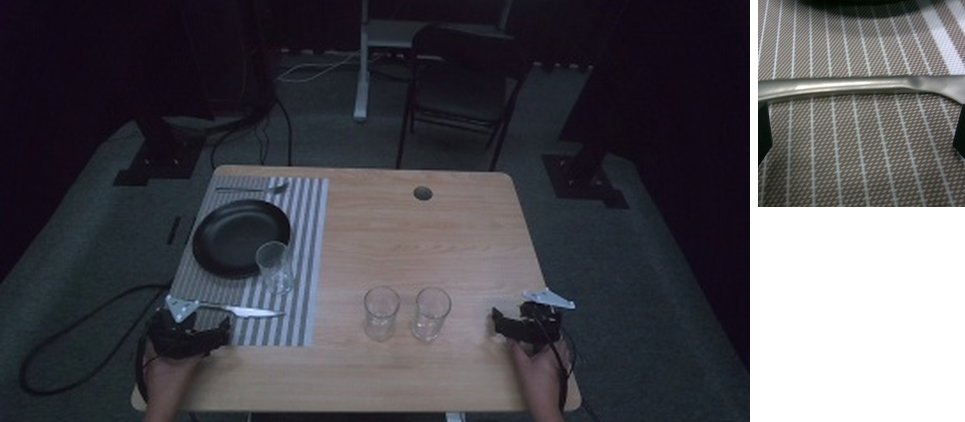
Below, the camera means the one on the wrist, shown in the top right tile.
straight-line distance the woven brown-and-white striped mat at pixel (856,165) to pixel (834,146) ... 0.015 metres
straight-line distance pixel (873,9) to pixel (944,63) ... 0.071 metres
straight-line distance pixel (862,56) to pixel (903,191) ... 0.085 metres
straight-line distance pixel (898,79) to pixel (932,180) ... 0.056 metres
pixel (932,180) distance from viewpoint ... 0.093 metres
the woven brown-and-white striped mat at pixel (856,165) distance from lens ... 0.095 metres
